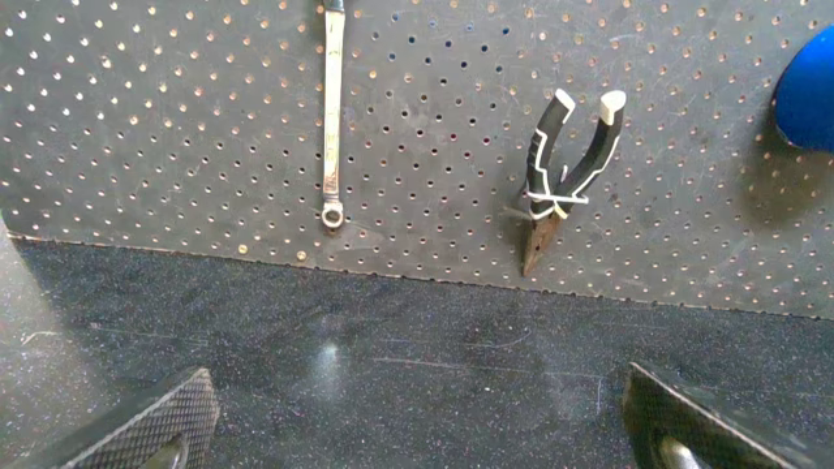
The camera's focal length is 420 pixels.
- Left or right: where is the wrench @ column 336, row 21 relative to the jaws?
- It's left for the wrench @ column 336, row 21.
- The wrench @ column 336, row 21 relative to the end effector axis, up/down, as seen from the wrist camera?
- Shift 77 millimeters up to line up.
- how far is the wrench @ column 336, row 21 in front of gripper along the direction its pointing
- Still 249 millimeters.
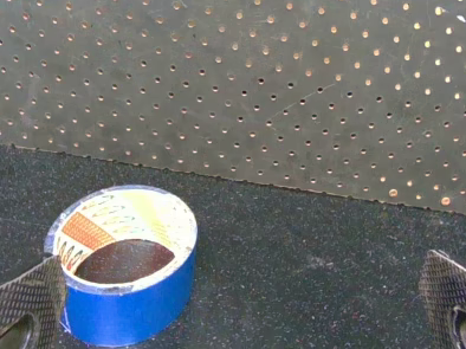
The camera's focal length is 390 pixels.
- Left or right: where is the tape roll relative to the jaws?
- It's left for the tape roll.
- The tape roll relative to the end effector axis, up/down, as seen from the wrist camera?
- Shift 110 millimeters down to line up.
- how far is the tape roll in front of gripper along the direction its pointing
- Still 67 millimeters.
